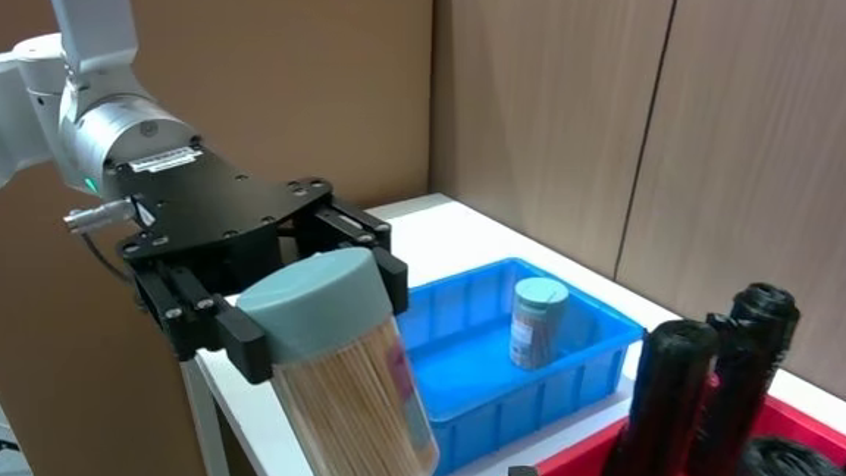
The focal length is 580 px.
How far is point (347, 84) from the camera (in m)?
0.84
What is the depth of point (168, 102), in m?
0.73
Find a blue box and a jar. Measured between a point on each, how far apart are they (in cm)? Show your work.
Blue box: pixel (485, 401), depth ≈ 43.2 cm
Jar: pixel (344, 384), depth ≈ 18.1 cm
Gap in the image plane ≈ 10.2 cm
Depth gap = 43.2 − 18.1 = 25.1 cm
Straight-line distance = √(gap in the image plane² + depth gap²) = √(10.2² + 25.1²) = 27.1 cm
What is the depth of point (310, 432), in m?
0.19
